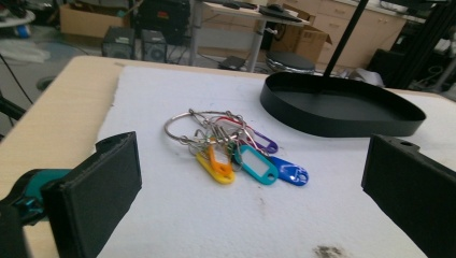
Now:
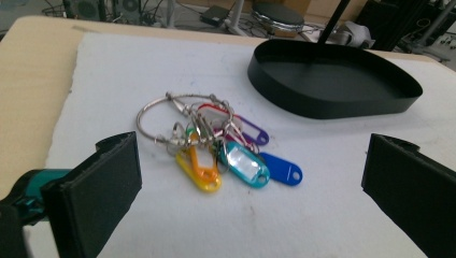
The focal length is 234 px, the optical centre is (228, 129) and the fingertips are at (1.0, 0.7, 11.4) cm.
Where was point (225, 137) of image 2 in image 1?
[239, 141]
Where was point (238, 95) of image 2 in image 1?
[251, 114]
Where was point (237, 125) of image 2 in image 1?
[249, 133]
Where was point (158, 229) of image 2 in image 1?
[180, 207]
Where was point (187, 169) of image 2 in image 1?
[206, 165]
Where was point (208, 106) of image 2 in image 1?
[224, 119]
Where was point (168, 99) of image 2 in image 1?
[190, 114]
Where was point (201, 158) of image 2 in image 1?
[218, 156]
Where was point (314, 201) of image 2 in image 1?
[319, 199]
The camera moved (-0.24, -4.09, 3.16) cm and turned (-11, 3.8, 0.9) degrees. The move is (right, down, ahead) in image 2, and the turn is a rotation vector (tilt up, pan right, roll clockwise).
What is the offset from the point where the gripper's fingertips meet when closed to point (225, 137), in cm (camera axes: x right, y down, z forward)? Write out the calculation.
In image 1: (239, 141)
Lens distortion: small
With the camera's turn undone = (239, 141) rotated by (11, -3.8, -0.9) degrees = (223, 96)
Parallax in y = 96 − 137 = -41 px
Pixels from centre = 96 − 129 = -33 px
Depth = (focal length × move down − pixels from centre × move ahead) / parallax = (234 × (-4.09) − (-33) × 3.16) / (-41) = (-957.06 − (-104.28)) / (-41) = -852.78 / (-41) = 20.8 cm
Right of the camera = (x − centre x) × depth / focal length = (225 − 228) × 20.8 / 234 = -0.3 cm
Down from the camera = (y − centre y) × depth / focal length = (137 − 129) × 20.8 / 234 = 0.7 cm
From the fingertips = (right, down, depth) − fingertips = (-0.3, 0.7, 20.8) − (1.0, 0.7, 11.4) = (-1.3, 0.0, 9.4) cm
Between the fingers? no
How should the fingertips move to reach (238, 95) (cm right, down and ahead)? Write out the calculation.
In image 1: (251, 114)
Lens distortion: small
With the camera's turn undone = (251, 114) rotated by (11, -3.8, -0.9) degrees = (235, 68)
Parallax in y = 68 − 95 = -27 px
Pixels from centre = 68 − 129 = -61 px
Depth = (focal length × move down − pixels from centre × move ahead) / parallax = (234 × (-4.09) − (-61) × 3.16) / (-27) = (-957.06 − (-192.76)) / (-27) = -764.3 / (-27) = 28.3 cm
Right of the camera = (x − centre x) × depth / focal length = (238 − 228) × 28.3 / 234 = 1.2 cm
Down from the camera = (y − centre y) × depth / focal length = (95 − 129) × 28.3 / 234 = -4.1 cm
From the fingertips = (right, down, depth) − fingertips = (1.2, -4.1, 28.3) − (1.0, 0.7, 11.4) = (0.2, -4.8, 16.9) cm
Between the fingers? no
